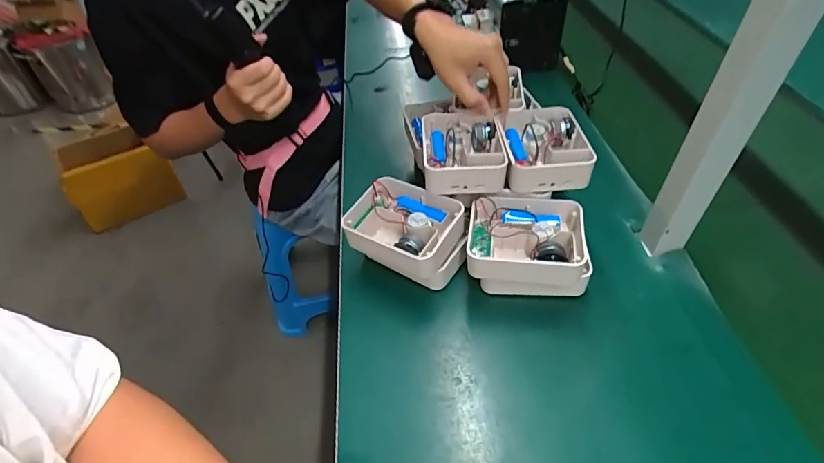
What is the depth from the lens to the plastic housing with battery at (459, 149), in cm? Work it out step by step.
Opposite edges: (422, 153), (507, 154)
True size across the line of sight: about 11.1 cm
Size in the image = sqrt((507 - 422)^2 + (154 - 153)^2) = 85 px
Focal length: about 450 px
Depth = focal length * true size / size in the image = 450 * 11.1 / 85 = 58.8 cm
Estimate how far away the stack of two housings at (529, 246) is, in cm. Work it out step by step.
Opposite edges: (466, 248), (587, 248)
True size across the line of sight: about 14.9 cm
Size in the image = 587 - 466 = 121 px
Depth = focal length * true size / size in the image = 450 * 14.9 / 121 = 55.4 cm
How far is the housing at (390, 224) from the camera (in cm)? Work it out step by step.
Opposite edges: (355, 202), (465, 259)
True size across the line of sight: about 16.0 cm
Size in the image = sqrt((465 - 355)^2 + (259 - 202)^2) = 124 px
Depth = focal length * true size / size in the image = 450 * 16.0 / 124 = 58.1 cm
